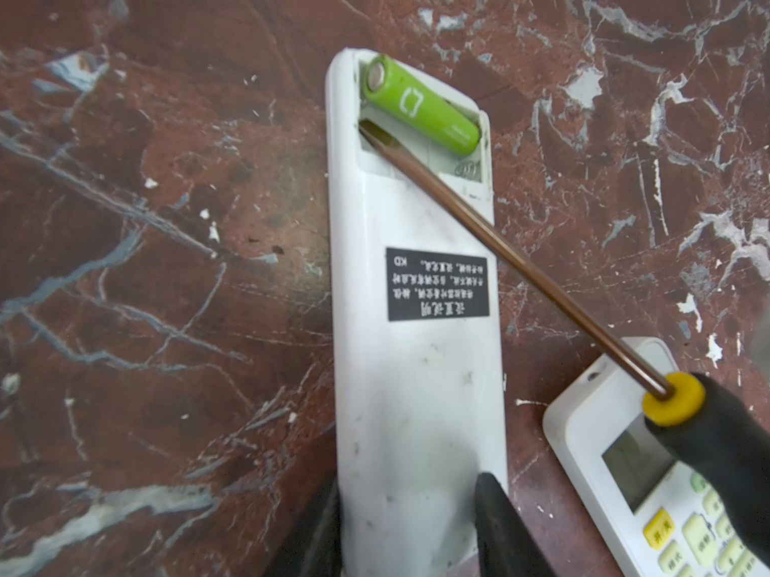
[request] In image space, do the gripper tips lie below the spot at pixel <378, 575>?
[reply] No.
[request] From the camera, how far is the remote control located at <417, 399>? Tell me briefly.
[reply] 8.5 cm, roughly.
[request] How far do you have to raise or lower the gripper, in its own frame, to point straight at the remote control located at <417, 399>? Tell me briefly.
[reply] Estimate: 2.9 cm up.
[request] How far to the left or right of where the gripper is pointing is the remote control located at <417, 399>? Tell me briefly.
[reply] About 0.2 cm right.
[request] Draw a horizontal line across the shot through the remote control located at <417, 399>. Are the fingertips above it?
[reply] No.
